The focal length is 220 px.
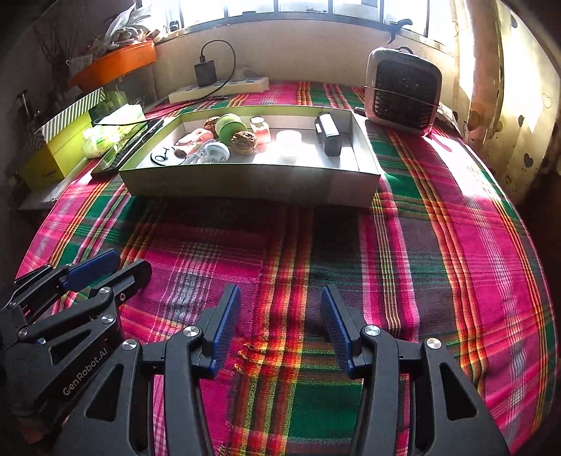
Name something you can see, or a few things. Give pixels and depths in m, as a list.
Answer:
- plaid cloth (438, 246): 0.148 m
- box (245, 184): 0.168 m
- small fan (403, 91): 0.222 m

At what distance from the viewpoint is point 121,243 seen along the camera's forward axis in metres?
0.16

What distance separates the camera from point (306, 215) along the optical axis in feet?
0.56

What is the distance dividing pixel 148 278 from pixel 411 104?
1.247ft

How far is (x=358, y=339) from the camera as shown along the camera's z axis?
0.07 m

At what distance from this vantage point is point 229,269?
0.14 meters

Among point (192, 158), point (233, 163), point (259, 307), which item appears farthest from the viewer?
point (192, 158)

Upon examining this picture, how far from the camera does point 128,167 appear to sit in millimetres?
179

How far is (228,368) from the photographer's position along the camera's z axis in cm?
10.3

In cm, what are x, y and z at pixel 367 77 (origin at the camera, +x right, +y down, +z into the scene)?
(13.5, -24.0, 24.2)

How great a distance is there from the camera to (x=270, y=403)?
0.298 ft

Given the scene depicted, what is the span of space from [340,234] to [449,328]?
112mm

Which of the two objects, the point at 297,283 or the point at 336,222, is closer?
the point at 297,283

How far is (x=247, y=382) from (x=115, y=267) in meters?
0.14

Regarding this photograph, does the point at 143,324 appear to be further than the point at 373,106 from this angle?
No

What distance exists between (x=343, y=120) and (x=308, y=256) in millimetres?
201

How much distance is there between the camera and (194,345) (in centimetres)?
6.8

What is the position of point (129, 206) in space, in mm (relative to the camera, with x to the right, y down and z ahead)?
(-162, -31, 192)
